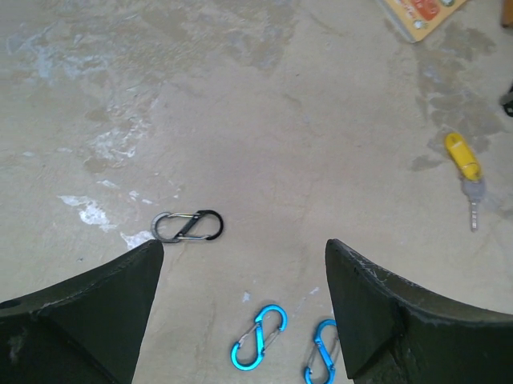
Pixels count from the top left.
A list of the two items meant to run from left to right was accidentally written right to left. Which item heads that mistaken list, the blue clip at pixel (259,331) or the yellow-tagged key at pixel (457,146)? the yellow-tagged key
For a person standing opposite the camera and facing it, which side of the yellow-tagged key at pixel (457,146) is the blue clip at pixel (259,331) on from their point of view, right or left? right
